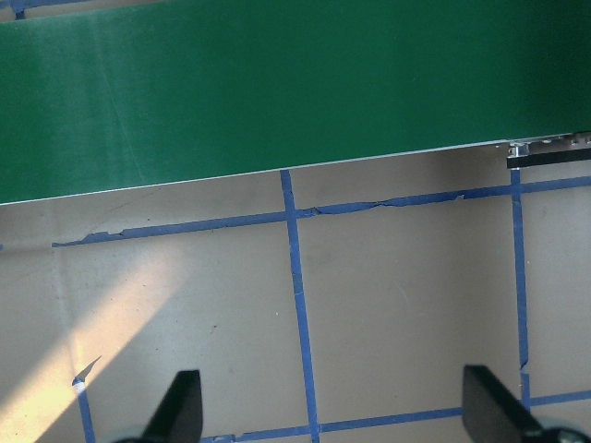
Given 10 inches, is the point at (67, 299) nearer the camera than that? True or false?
False
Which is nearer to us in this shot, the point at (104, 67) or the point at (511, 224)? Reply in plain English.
It's the point at (104, 67).
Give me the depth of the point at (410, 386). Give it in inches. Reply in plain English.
About 18.4 inches.
